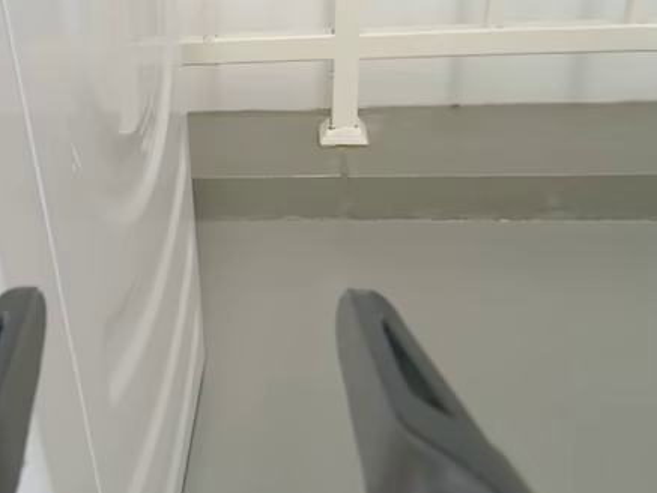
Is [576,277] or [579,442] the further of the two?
[576,277]

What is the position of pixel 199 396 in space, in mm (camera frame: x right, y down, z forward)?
(-147, 171, 825)

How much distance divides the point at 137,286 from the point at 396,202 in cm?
73.8

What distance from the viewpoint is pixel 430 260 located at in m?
1.099

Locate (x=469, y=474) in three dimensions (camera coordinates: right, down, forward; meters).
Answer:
(0.014, 0.024, 0.081)

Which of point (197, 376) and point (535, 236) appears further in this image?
point (535, 236)

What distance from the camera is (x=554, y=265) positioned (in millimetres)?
1099

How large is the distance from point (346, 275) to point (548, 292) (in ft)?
0.844

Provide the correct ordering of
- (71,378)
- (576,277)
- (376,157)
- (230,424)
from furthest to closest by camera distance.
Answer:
(376,157), (576,277), (230,424), (71,378)

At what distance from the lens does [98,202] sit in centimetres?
39.0

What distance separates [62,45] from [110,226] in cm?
12.1

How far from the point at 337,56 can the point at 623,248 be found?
508mm

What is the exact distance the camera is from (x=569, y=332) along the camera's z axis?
96.4 cm

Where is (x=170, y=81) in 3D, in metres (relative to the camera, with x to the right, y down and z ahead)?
(-0.137, -0.143, 0.628)

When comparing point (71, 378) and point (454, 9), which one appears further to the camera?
point (454, 9)

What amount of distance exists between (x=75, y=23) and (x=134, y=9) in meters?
0.142

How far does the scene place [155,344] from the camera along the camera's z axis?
559 millimetres

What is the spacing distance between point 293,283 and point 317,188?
7.79 inches

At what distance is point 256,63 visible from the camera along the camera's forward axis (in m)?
1.334

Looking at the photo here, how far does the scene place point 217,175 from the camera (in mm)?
1165

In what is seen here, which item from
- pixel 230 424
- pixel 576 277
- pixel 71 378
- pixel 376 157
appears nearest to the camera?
pixel 71 378

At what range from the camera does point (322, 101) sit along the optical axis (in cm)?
137.9

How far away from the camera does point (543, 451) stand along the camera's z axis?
79.1 centimetres
